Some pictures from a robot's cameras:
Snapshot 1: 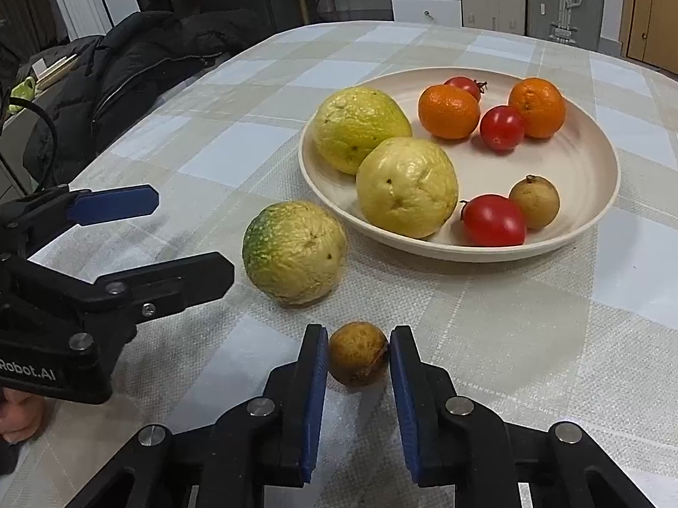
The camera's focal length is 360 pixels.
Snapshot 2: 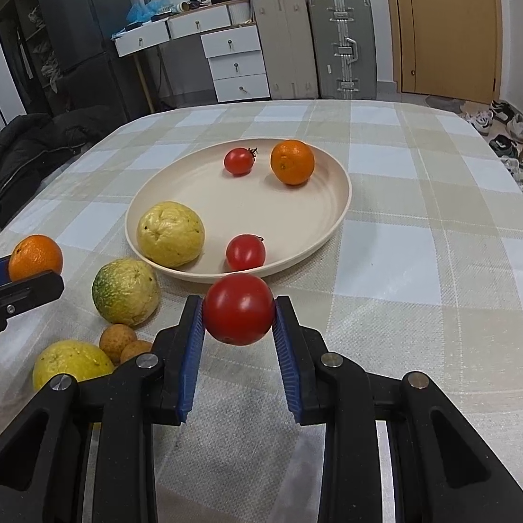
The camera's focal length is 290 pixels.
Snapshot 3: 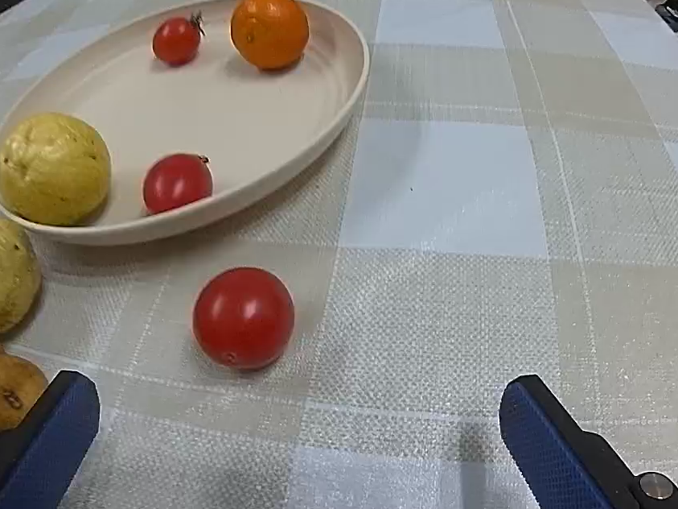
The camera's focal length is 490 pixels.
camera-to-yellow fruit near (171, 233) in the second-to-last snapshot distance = 7.3 in
